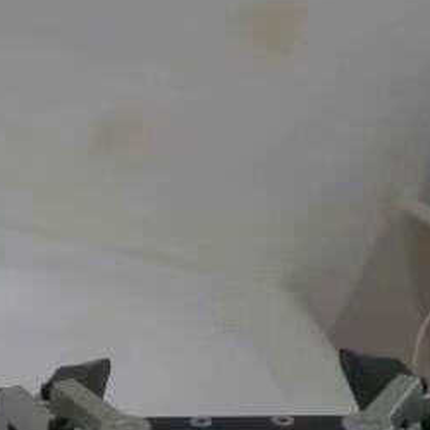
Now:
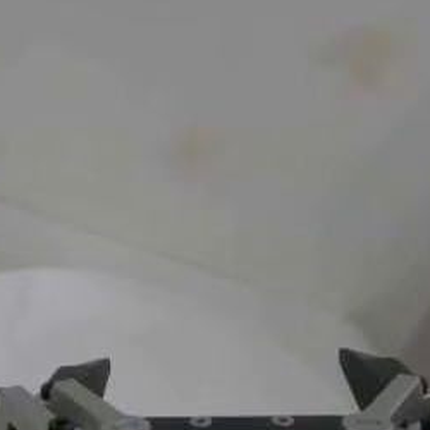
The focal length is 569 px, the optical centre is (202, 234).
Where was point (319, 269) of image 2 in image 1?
[250, 240]
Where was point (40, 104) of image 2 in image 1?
out of view
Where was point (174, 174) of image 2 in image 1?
[93, 160]
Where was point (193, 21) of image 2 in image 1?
[94, 2]
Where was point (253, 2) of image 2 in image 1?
out of view
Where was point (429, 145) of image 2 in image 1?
[345, 106]
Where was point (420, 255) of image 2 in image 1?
[348, 216]
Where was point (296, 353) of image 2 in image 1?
[228, 325]
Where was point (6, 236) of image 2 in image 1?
out of view
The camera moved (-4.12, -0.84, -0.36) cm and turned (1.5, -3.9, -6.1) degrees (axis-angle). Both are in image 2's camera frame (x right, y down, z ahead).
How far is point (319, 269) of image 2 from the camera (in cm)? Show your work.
In image 1: (250, 240)
Lens distortion: small
With the camera's turn undone = (250, 240) rotated by (-1.5, 3.9, 6.1) degrees = (288, 262)
Disparity in x = 288 - 319 = -31 px
Pixels from centre = 288 - 202 = 86 px
Depth = (focal length × move right - pixels from centre × move ahead) / disparity = (569 × (-4.12) - 86 × (-0.36)) / (-31) = (-2344.28 - (-30.96)) / (-31) = -2313.32 / (-31) = 74.6 cm
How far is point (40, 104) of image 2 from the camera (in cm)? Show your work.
In image 1: out of view, so can't triangulate
Estimated depth ≈ 68.0 cm
